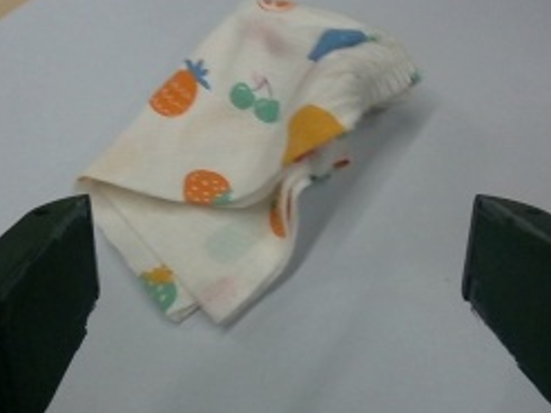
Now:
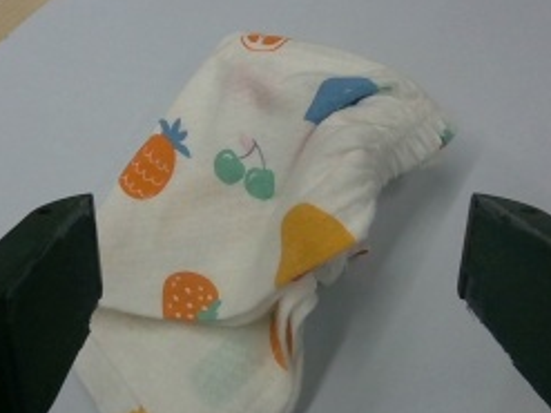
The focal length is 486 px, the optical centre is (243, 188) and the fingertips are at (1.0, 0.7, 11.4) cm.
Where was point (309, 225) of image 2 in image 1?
[311, 118]
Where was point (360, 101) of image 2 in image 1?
[352, 45]
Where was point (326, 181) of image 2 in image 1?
[325, 91]
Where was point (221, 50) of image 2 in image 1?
[240, 10]
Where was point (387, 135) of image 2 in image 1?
[371, 68]
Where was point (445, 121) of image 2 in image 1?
[414, 67]
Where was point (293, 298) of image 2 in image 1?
[294, 176]
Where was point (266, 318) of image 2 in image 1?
[269, 200]
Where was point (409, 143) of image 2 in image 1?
[387, 78]
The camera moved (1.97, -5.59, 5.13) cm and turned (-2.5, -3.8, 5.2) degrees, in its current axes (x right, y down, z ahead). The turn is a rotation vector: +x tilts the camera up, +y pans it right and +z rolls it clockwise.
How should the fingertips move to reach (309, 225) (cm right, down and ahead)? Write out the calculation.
Match in image 1: (311, 118)
Lens distortion: small
With the camera's turn undone = (311, 118) rotated by (2.5, 3.8, -5.2) degrees = (337, 88)
Disparity in y = 88 - 225 = -137 px
Pixels from centre = 88 - 188 = -100 px
Depth = (focal length * move down - pixels from centre * move ahead) / disparity = (486 * (-5.59) - (-100) * 5.13) / (-137) = (-2716.74 - (-513)) / (-137) = -2203.74 / (-137) = 16.1 cm
Right of the camera = (x - centre x) * depth / focal length = (309 - 243) * 16.1 / 486 = 2.2 cm
Down from the camera = (y - centre y) * depth / focal length = (225 - 188) * 16.1 / 486 = 1.2 cm
From the fingertips = (right, down, depth) - fingertips = (2.2, 1.2, 16.1) - (1.0, 0.7, 11.4) = (1.2, 0.5, 4.7) cm
If I closed now, would that point be between the fingertips? no
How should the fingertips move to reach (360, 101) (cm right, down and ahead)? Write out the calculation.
Match in image 1: (352, 45)
Lens distortion: small
With the camera's turn undone = (352, 45) rotated by (2.5, 3.8, -5.2) degrees = (373, 8)
Disparity in y = 8 - 101 = -93 px
Pixels from centre = 8 - 188 = -180 px
Depth = (focal length * move down - pixels from centre * move ahead) / disparity = (486 * (-5.59) - (-180) * 5.13) / (-93) = (-2716.74 - (-923.4)) / (-93) = -1793.34 / (-93) = 19.3 cm
Right of the camera = (x - centre x) * depth / focal length = (360 - 243) * 19.3 / 486 = 4.6 cm
Down from the camera = (y - centre y) * depth / focal length = (101 - 188) * 19.3 / 486 = -3.5 cm
From the fingertips = (right, down, depth) - fingertips = (4.6, -3.5, 19.3) - (1.0, 0.7, 11.4) = (3.6, -4.2, 7.9) cm
If I closed now, would that point be between the fingertips? no
